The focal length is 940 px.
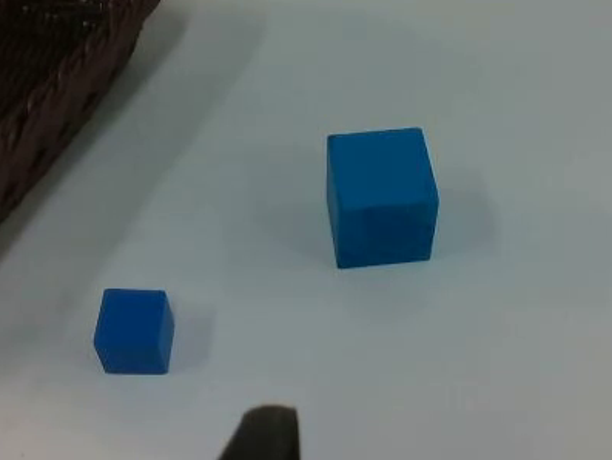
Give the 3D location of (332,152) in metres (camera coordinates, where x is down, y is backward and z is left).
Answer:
(-0.039, -0.467, -0.013)

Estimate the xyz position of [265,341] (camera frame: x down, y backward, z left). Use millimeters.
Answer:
(54, -458, 19)

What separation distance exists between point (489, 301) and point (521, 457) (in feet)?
0.275

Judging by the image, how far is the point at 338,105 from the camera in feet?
1.852

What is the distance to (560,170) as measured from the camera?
1.720ft

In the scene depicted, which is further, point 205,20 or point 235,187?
point 205,20

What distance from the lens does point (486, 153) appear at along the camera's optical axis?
535mm

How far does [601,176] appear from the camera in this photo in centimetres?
52.1

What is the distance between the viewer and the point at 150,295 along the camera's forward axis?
0.440 m

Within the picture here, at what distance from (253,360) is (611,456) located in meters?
0.168

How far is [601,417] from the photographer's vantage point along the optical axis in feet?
1.399

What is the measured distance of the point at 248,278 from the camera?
0.484 m

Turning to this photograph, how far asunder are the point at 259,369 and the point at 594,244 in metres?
0.188

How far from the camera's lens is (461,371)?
444 millimetres

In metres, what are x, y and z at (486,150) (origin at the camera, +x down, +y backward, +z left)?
(-0.046, -0.536, -0.104)

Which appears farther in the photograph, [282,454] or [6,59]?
[6,59]

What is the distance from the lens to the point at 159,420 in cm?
43.4

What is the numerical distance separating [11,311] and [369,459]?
19.3cm

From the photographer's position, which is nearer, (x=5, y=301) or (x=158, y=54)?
(x=5, y=301)

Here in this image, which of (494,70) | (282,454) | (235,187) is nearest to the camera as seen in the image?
(282,454)

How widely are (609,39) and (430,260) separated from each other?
0.218 metres

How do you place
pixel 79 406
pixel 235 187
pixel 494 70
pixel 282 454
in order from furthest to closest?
pixel 494 70, pixel 235 187, pixel 79 406, pixel 282 454

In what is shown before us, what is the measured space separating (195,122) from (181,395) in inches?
7.21
